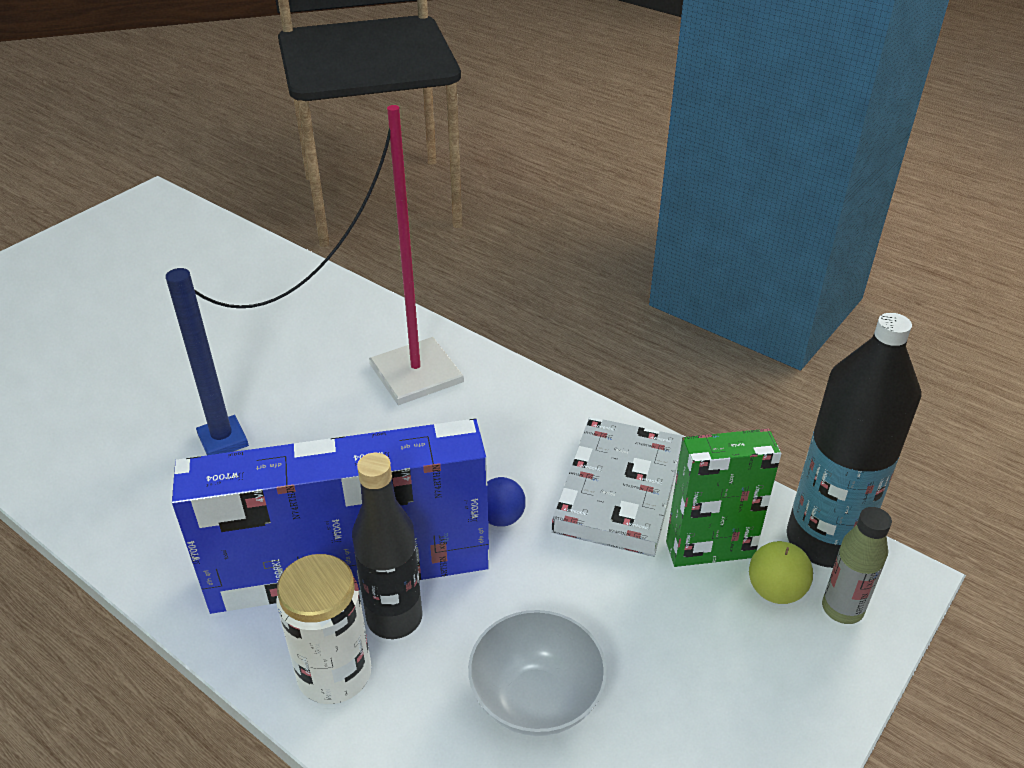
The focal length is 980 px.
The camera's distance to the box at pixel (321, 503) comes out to ninety-seven centimetres.
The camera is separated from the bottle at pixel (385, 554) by ninety-three centimetres.
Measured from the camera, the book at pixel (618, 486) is one hundred fifteen centimetres away.
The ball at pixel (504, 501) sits one hundred ten centimetres from the camera.
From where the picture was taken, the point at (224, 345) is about one hundred thirty-nine centimetres away.
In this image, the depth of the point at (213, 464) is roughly ninety-seven centimetres.
